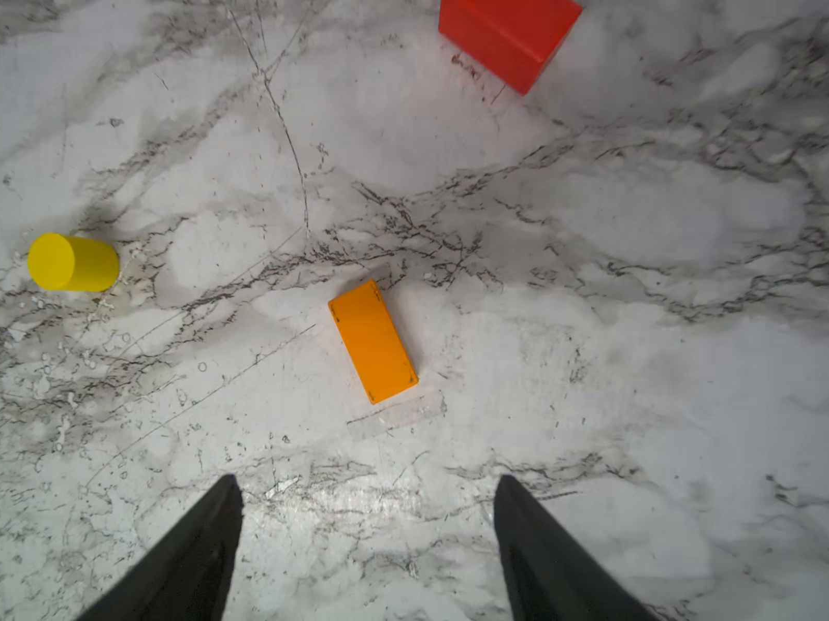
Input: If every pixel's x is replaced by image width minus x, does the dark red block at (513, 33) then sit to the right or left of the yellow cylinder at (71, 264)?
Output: Left.
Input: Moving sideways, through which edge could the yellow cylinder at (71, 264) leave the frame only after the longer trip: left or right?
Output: Right.
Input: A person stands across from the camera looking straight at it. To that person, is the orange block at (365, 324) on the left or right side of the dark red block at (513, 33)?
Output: Right.
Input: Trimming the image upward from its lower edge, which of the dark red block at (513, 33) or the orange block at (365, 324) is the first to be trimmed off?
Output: The orange block.
